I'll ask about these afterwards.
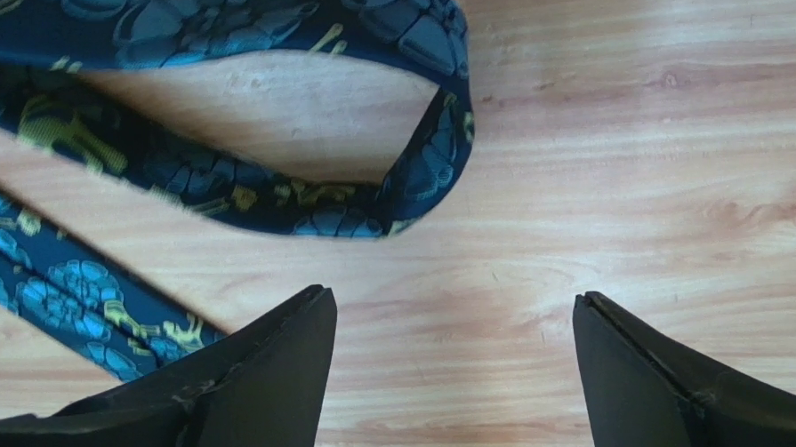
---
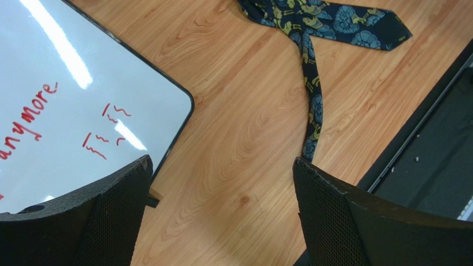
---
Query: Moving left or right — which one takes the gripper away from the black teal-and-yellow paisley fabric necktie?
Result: Left
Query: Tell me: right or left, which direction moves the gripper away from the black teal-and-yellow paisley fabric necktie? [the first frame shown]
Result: Right
